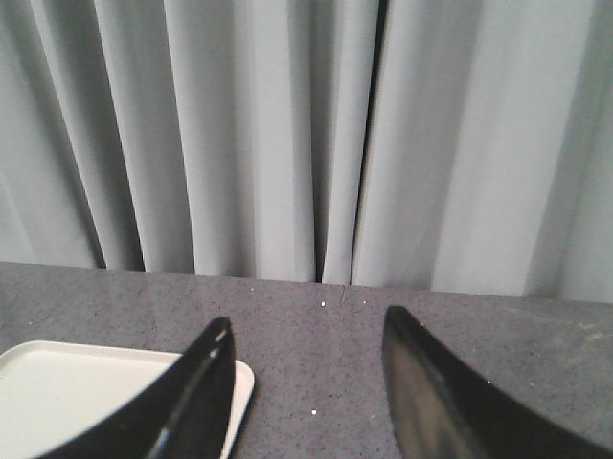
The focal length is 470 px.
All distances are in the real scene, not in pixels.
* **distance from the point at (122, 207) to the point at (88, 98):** 170 mm
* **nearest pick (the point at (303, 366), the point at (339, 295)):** the point at (303, 366)
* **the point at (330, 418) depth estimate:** 470 mm
